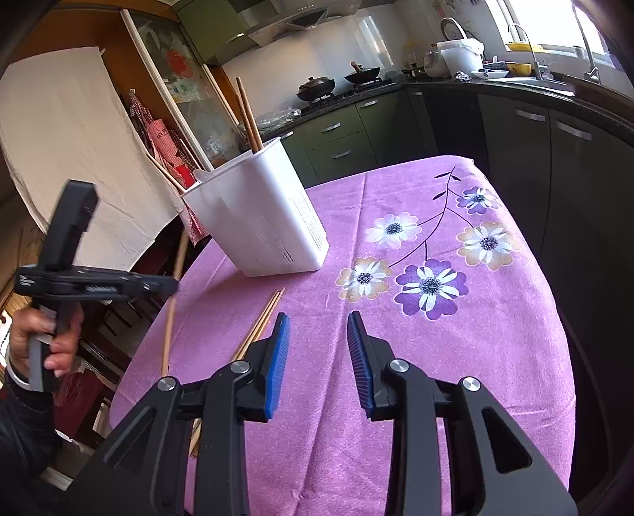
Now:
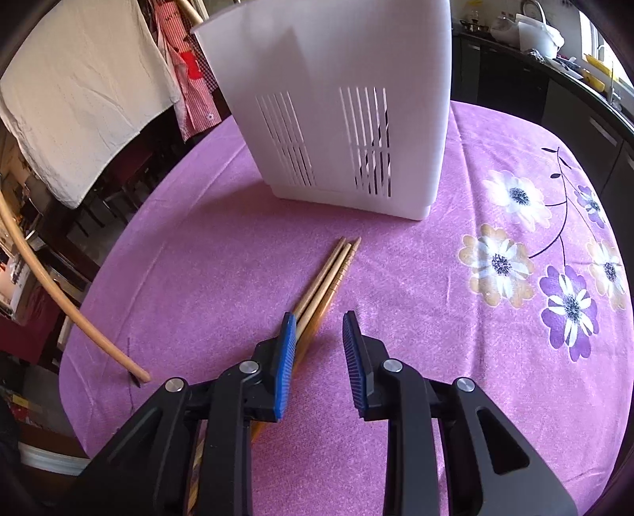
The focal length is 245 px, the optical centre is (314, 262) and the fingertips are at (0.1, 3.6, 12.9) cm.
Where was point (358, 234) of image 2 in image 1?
[284, 286]
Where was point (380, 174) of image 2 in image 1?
[282, 252]
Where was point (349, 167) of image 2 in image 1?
[269, 252]
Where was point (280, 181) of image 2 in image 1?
[246, 267]
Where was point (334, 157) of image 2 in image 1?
[260, 249]
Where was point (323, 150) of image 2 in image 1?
[255, 247]
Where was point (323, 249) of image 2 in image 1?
[268, 298]
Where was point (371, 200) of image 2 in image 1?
[287, 266]
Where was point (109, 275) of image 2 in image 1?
[148, 345]
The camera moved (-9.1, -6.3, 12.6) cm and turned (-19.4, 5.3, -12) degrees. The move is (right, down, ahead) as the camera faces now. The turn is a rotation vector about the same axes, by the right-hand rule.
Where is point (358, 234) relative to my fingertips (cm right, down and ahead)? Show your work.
Same point in image 1: (284, 286)
Lens distortion: small
Without the rotation = (284, 286) rotated by (19.4, -5.3, 12) degrees = (264, 192)
Shift in x = 264 - 358 = -94 px
Pixels from centre = 264 - 314 = -50 px
Depth = (focal length * move right - pixels from centre * move ahead) / shift = (245 * (-9.1) - (-50) * 12.6) / (-94) = (-2229.5 - (-630)) / (-94) = -1599.5 / (-94) = 17.0 cm
Right of the camera = (x - centre x) * depth / focal length = (358 - 314) * 17.0 / 245 = 3.1 cm
Down from the camera = (y - centre y) * depth / focal length = (234 - 262) * 17.0 / 245 = -1.9 cm
From the fingertips = (right, down, depth) - fingertips = (3.1, -1.9, 17.0) - (0.1, 3.6, 12.9) = (3.0, -5.5, 4.1) cm
Between the fingers? no
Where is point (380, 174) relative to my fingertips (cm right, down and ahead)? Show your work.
Same point in image 1: (282, 252)
Lens distortion: small
Without the rotation = (282, 252) rotated by (19.4, -5.3, 12) degrees = (267, 154)
Shift in x = 267 - 380 = -113 px
Pixels from centre = 267 - 314 = -47 px
Depth = (focal length * move right - pixels from centre * move ahead) / shift = (245 * (-9.1) - (-47) * 12.6) / (-113) = (-2229.5 - (-592.2)) / (-113) = -1637.3 / (-113) = 14.5 cm
Right of the camera: about 4.2 cm
Down from the camera: about -5.5 cm
From the fingertips = (right, down, depth) - fingertips = (4.2, -5.5, 14.5) - (0.1, 3.6, 12.9) = (4.1, -9.1, 1.6) cm
Between the fingers? no
